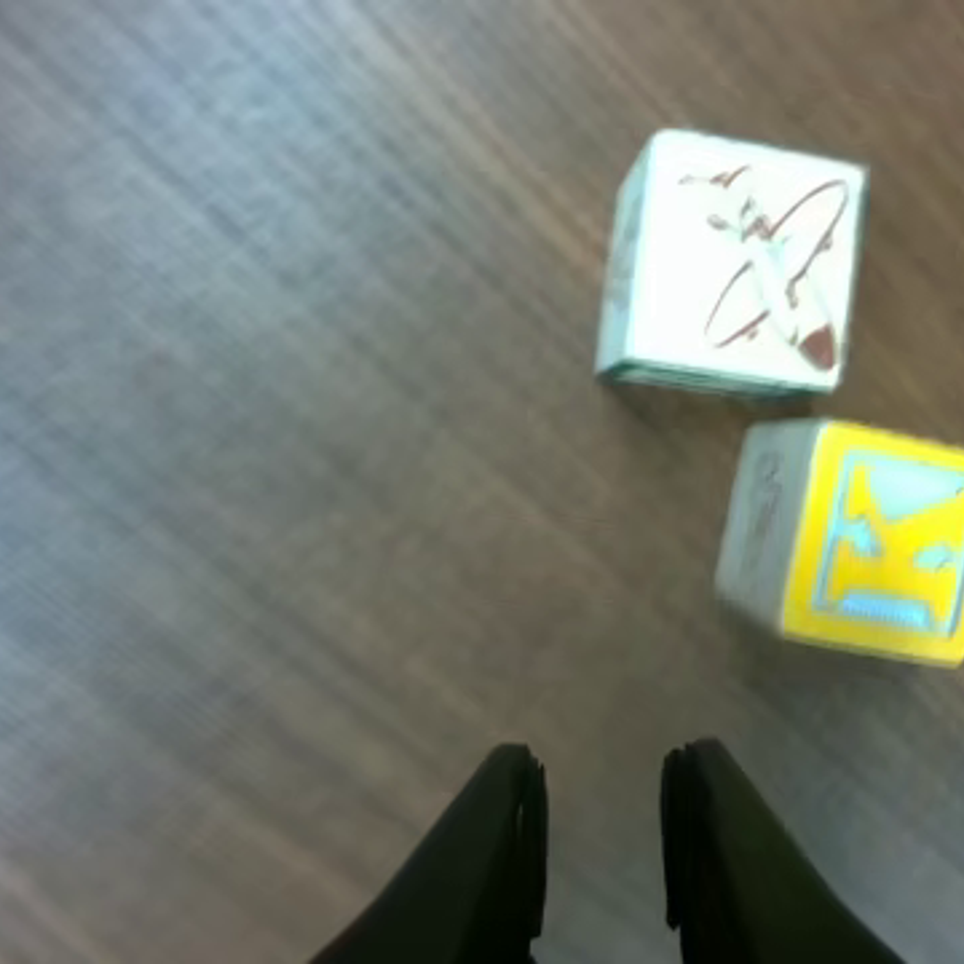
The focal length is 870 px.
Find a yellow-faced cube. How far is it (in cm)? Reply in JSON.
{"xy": [866, 504], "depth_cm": 11.9}
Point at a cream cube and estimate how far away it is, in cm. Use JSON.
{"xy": [740, 212], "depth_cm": 11.3}
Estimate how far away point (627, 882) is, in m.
0.148
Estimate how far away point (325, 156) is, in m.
0.133
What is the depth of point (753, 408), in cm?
14.6
